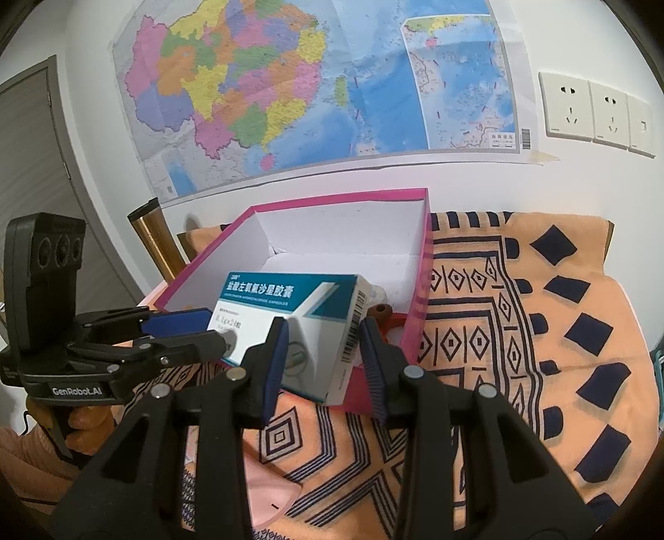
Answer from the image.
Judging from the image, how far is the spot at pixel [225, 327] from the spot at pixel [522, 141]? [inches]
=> ~15.3 inches
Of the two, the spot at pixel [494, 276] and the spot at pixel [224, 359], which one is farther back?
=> the spot at pixel [494, 276]
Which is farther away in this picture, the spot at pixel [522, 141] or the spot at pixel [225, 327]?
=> the spot at pixel [522, 141]
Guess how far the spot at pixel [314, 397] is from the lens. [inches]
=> ~4.1 inches
